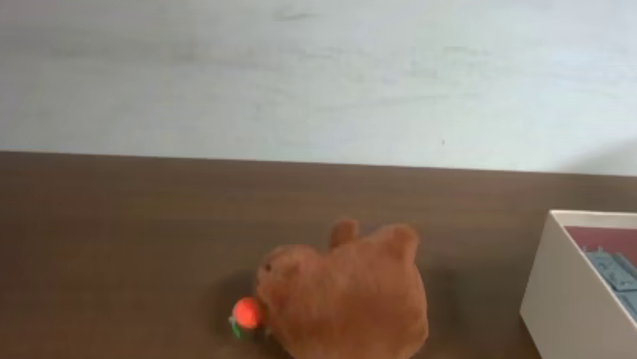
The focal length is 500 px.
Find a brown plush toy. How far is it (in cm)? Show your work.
Pixel: (344, 304)
Endpoints: (281, 247), (424, 339)
Apparent span = √((424 − 281)² + (339 − 247)²) = 170 px
Actual span ≈ 10.8 cm
Distance from the camera = focal length × actual span / apparent span = 500 × 10.8 / 170 = 31.8 cm
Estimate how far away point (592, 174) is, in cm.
65.0
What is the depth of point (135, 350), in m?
0.335
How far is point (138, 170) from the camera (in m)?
0.574
